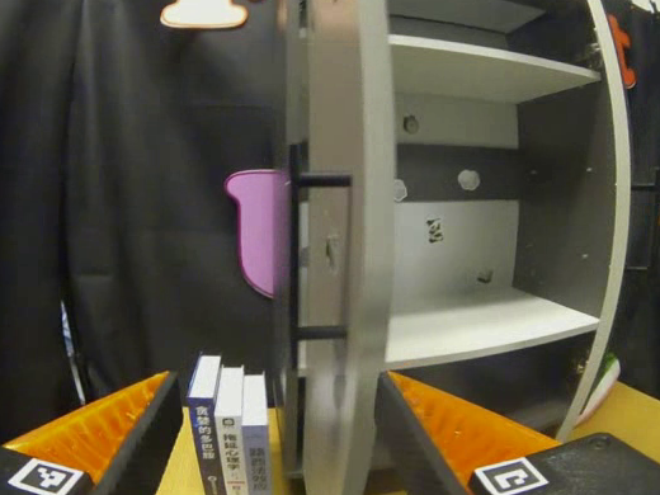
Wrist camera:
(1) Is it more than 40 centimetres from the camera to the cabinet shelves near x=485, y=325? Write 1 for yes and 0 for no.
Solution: 1
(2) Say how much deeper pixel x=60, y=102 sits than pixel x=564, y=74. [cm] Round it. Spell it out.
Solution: Nine centimetres.
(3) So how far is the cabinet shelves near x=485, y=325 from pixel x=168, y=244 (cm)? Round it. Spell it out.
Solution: Sixty centimetres.
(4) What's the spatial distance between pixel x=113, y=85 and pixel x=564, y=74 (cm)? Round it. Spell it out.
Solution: Eighty-two centimetres.
